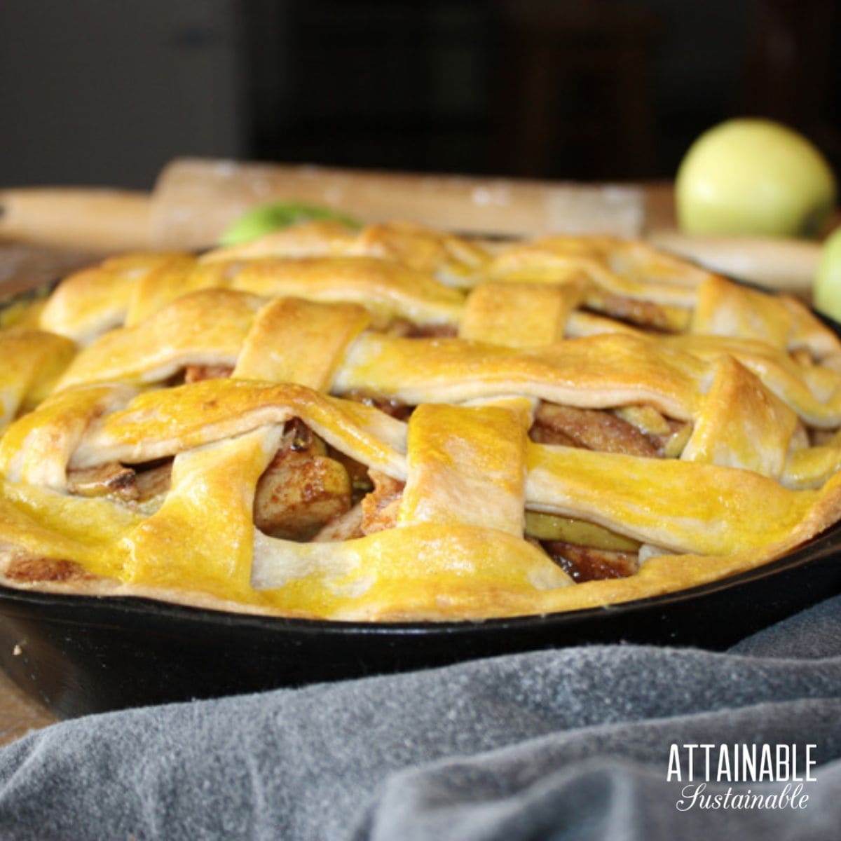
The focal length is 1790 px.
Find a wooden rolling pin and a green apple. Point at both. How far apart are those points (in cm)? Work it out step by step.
Wooden rolling pin: pixel (748, 257), depth ≈ 84.7 cm
Green apple: pixel (753, 182), depth ≈ 90.8 cm
Offset across the image ≈ 4.6 cm
Depth offset = 90.8 - 84.7 = 6.1 cm
Distance = √(offset across the image² + depth offset²) = √(4.6² + 6.1²) = 7.6 cm
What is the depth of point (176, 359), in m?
0.591
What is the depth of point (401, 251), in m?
0.651
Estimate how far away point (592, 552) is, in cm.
55.9
